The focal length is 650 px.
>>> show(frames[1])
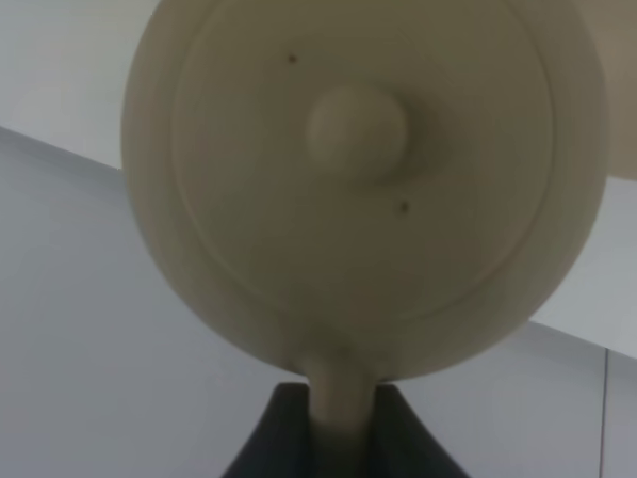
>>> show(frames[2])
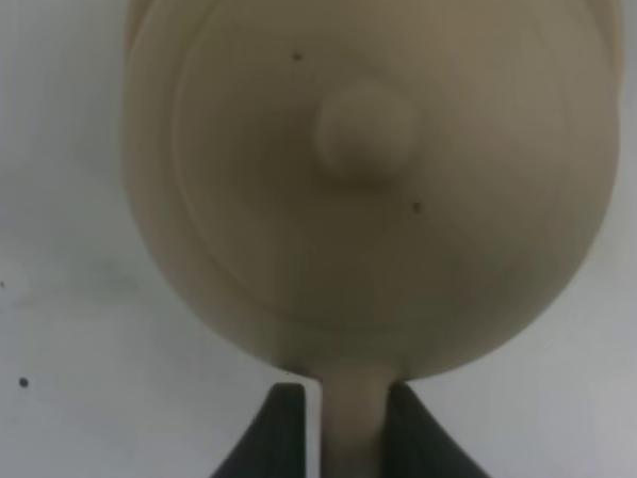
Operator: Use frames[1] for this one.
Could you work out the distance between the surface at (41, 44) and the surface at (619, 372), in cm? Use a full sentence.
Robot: Measured in 3D, the distance from the surface at (41, 44) to the surface at (619, 372) is 43.7 cm.
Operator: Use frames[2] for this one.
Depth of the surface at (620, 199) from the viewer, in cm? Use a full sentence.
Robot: The distance between the camera and the surface at (620, 199) comes out to 16.4 cm.
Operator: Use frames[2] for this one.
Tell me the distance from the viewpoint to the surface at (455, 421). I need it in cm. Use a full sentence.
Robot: The picture puts the surface at (455, 421) at a depth of 18.4 cm.
